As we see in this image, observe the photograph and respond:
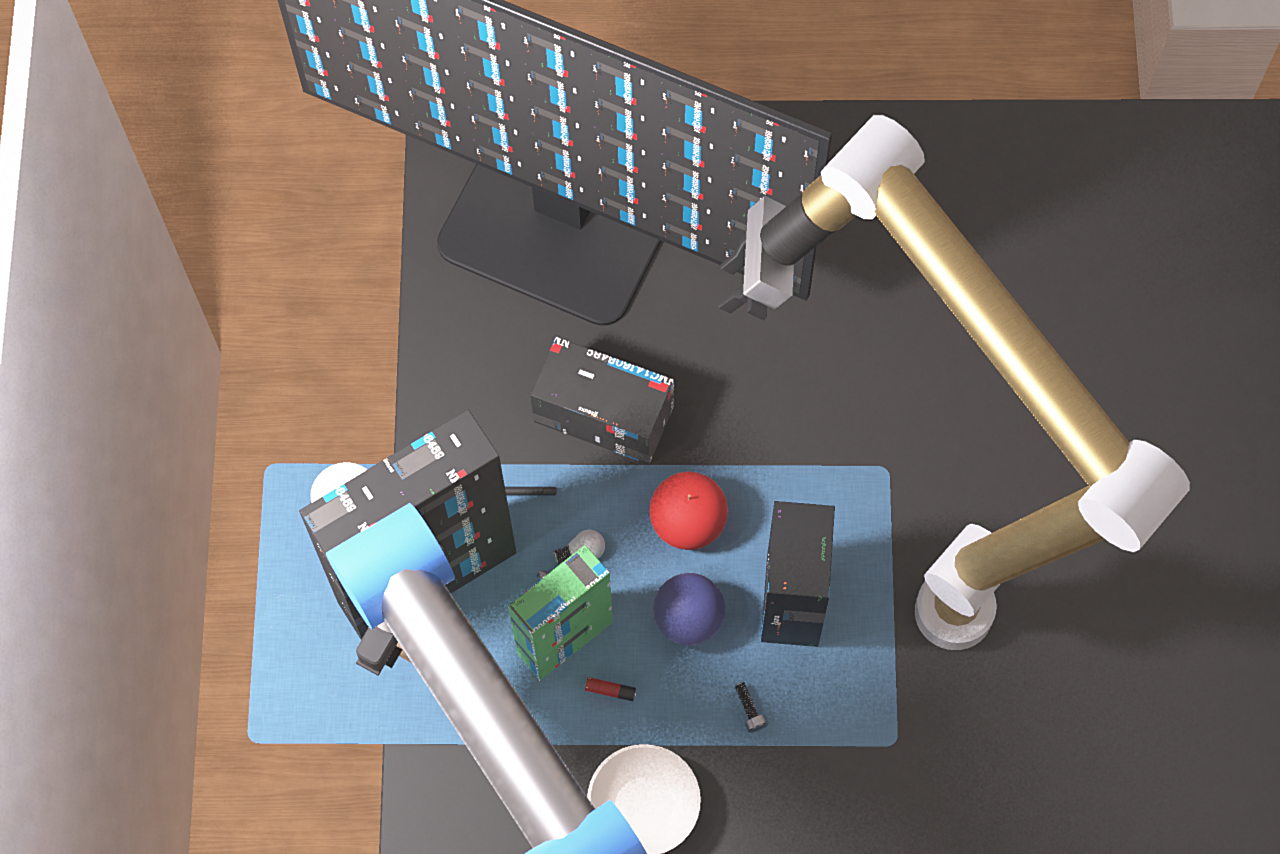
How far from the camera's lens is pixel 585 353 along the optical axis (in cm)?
255.5

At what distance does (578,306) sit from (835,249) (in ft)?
0.934

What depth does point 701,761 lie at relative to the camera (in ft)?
8.150

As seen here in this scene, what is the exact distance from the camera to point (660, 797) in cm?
246.7

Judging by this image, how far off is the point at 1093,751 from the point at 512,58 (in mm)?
892

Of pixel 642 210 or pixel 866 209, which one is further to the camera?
pixel 642 210

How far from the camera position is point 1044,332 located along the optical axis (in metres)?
2.645

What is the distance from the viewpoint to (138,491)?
2.909 m

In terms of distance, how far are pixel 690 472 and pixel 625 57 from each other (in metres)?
0.476

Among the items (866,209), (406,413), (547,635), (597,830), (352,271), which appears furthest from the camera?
(352,271)

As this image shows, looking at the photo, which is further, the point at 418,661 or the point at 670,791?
the point at 670,791

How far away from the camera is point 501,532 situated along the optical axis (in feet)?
8.122

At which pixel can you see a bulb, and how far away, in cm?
(578, 542), 253.5 cm

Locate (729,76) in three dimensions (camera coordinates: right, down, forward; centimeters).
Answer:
(13.0, -50.8, 360.9)

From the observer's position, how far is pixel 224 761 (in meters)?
3.258

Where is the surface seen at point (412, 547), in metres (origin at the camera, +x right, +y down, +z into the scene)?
(-0.187, 0.099, 2.049)

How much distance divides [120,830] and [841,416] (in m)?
0.943

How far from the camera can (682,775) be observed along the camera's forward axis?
245.7cm
